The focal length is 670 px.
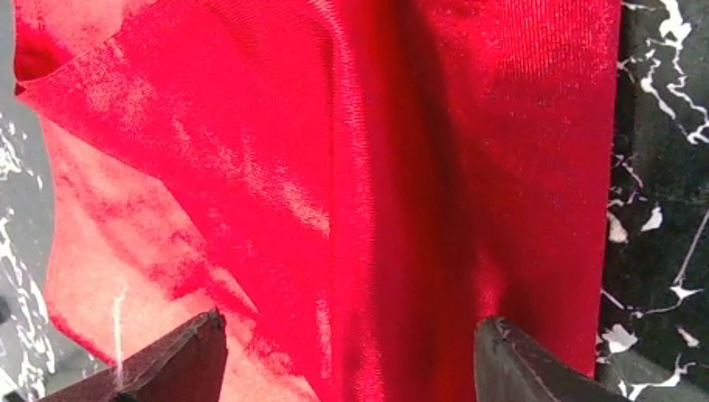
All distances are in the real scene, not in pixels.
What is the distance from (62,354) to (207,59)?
0.953ft

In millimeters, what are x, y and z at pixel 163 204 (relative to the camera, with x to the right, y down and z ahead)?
(-72, 2, 258)

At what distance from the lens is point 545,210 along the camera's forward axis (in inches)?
5.61

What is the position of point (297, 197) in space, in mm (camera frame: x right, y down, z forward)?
(-16, -1, 191)

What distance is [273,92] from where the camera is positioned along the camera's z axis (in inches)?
7.15

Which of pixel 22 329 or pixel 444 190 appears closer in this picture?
pixel 444 190

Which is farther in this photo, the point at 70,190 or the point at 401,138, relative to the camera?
the point at 70,190

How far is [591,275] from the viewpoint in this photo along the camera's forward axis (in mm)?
142

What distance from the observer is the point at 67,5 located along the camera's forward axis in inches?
9.62

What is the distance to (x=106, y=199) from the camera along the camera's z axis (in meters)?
0.29

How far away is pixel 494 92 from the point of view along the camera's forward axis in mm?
140

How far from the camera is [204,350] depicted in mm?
128

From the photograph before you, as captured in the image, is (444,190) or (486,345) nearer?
(486,345)

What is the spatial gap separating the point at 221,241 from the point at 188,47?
6.7 cm

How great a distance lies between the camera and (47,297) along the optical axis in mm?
341

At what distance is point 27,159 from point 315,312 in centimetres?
20.5

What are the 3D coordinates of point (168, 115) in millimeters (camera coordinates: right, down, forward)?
(-57, -26, 213)

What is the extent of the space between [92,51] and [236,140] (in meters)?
0.07

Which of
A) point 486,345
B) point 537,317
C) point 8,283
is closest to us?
point 486,345

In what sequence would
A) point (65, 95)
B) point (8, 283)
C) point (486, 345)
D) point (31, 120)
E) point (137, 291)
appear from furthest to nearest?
point (8, 283), point (31, 120), point (137, 291), point (65, 95), point (486, 345)

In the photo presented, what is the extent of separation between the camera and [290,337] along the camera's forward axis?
22.2 centimetres

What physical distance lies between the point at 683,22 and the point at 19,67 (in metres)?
0.24

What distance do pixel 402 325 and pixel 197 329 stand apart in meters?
0.05
